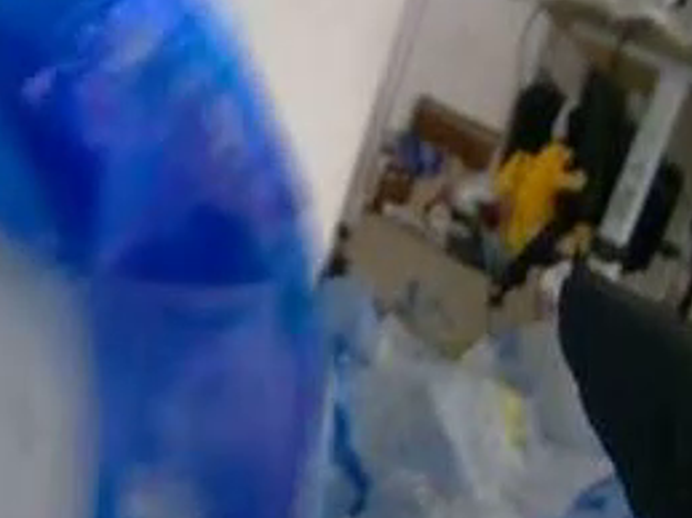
Relative to the camera, the point at x=404, y=433 sits at a depth of forty-two inches.
Of the point at x=313, y=156 and the point at x=511, y=407, the more distant from the viewpoint is the point at x=511, y=407.
The point at x=404, y=433 and the point at x=519, y=505 are five inches apart.
The distance of the point at x=666, y=367 from the point at x=511, y=407 is about forty-two inches.
Looking at the point at x=666, y=367 and the point at x=610, y=38, the camera sits closer to the point at x=666, y=367.
The distance from the camera to the point at x=519, y=505 is forty-one inches.
The depth at the point at x=364, y=404 is forty-three inches.
